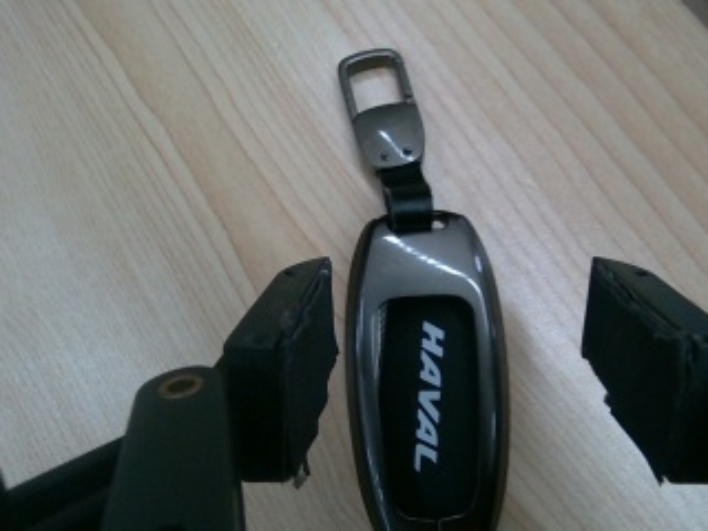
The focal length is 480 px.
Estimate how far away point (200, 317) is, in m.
0.139
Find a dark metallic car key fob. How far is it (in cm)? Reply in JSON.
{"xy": [425, 339], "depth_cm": 12.3}
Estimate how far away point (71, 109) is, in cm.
15.2
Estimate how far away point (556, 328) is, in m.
0.139
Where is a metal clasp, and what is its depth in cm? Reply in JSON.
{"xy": [386, 125], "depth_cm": 14.3}
